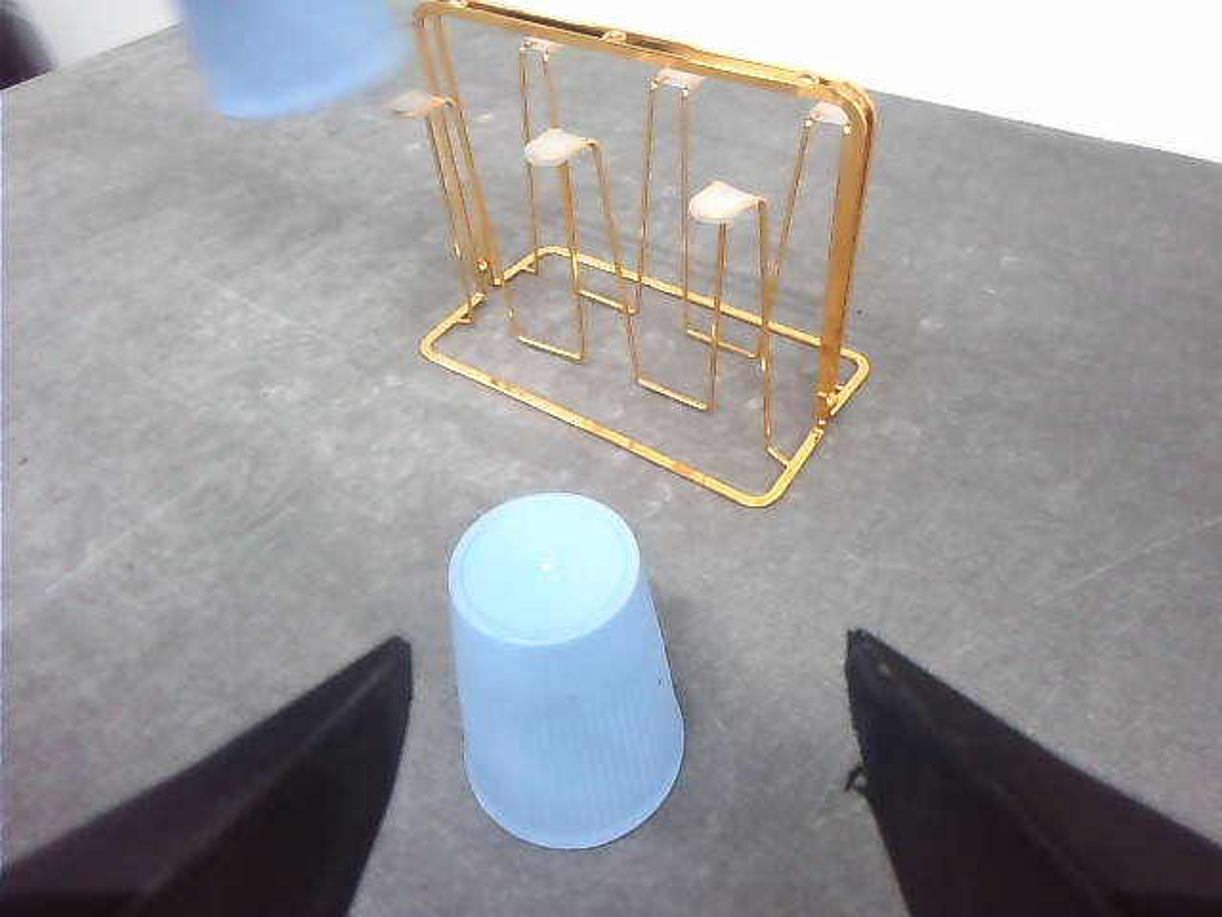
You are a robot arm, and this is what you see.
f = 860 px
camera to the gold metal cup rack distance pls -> 0.544 m.
